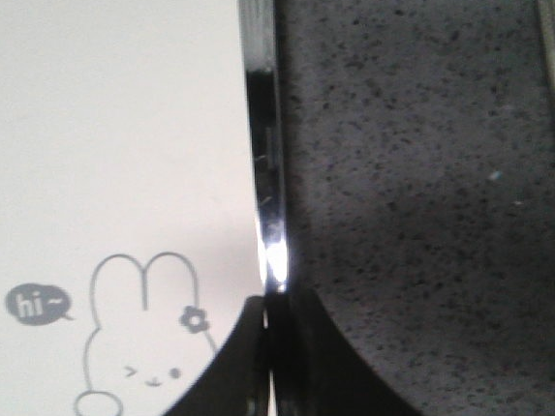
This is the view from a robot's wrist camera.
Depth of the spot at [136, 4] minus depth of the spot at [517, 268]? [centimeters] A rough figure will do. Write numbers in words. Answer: Three centimetres
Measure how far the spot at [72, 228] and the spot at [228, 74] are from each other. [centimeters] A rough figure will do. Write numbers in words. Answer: Nine centimetres
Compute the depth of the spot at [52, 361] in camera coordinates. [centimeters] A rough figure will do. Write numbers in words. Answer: Twenty-one centimetres
